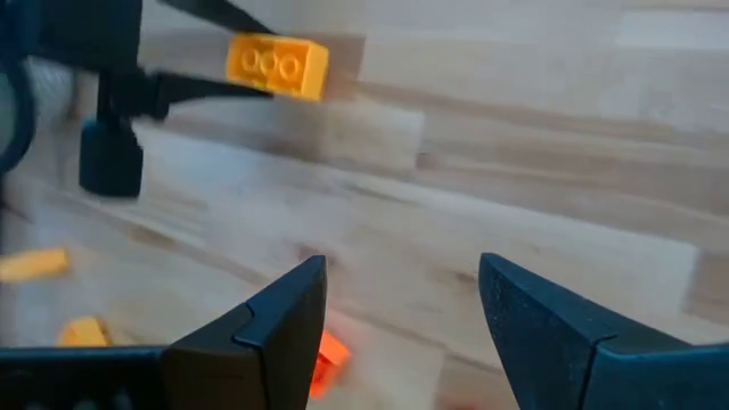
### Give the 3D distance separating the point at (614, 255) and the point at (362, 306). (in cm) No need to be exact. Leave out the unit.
15

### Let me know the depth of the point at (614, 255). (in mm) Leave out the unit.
186

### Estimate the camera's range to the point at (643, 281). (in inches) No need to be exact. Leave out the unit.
7

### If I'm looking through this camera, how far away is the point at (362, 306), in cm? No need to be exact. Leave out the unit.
24

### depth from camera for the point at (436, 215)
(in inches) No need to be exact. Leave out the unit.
9

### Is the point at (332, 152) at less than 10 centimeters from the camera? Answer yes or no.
No.

